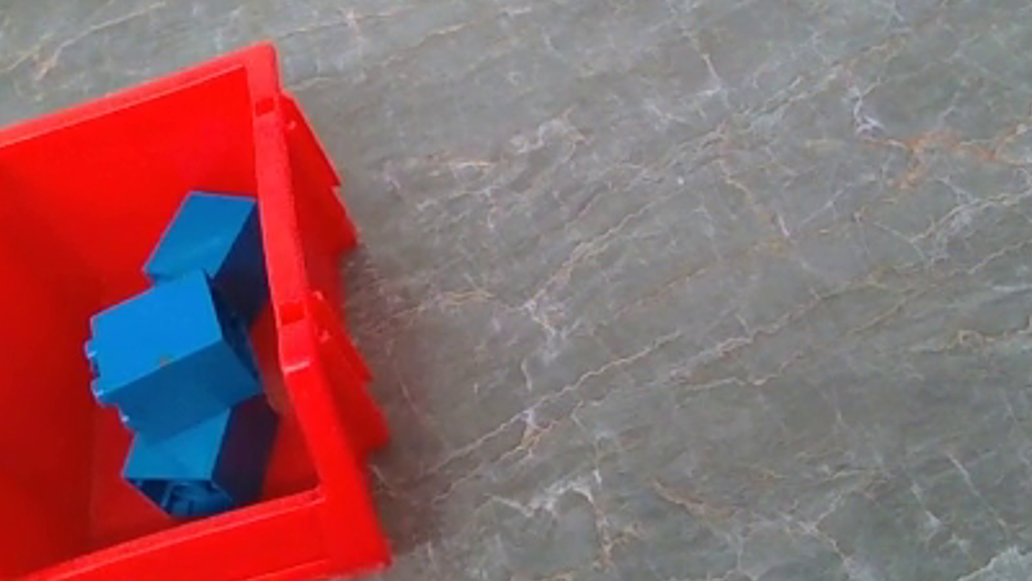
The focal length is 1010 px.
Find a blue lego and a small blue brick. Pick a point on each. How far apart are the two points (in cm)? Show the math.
Blue lego: pixel (207, 471), depth ≈ 31.2 cm
Small blue brick: pixel (174, 362), depth ≈ 29.9 cm
Difference across the image ≈ 3.5 cm
Depth difference = 31.2 − 29.9 = 1.3 cm
Total distance = √(difference across the image² + depth difference²) = √(3.5² + 1.3²) = 3.7 cm
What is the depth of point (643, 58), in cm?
42.4
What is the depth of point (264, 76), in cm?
34.4
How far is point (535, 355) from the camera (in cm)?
35.1
